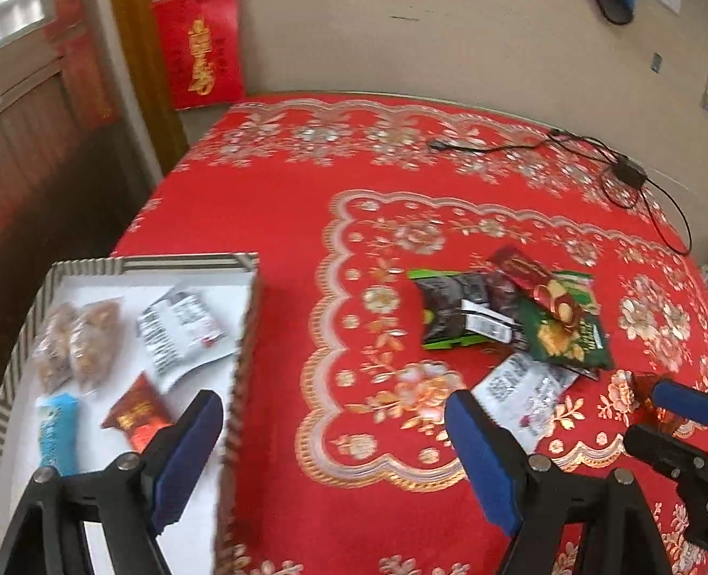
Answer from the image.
> Depth estimate for the small red packet at pixel (138, 411), please. (Unit: centimeters)
around 16.0 cm
> Taking depth into account, what's the distance between the surface at (331, 376) and the small red packet at pixel (138, 411), in centimeters?
around 13.0 cm
> Work out how far the striped box at pixel (243, 343) is from the camera's viewpoint. (Unit: centimeters)
around 19.2 cm
> Looking at this photo, is the white packet at pixel (181, 335) or the surface at (81, 290) farther from where the picture was taken?
the surface at (81, 290)
> Report the depth value at the surface at (194, 188). (Unit: centimeters)
around 33.9 cm
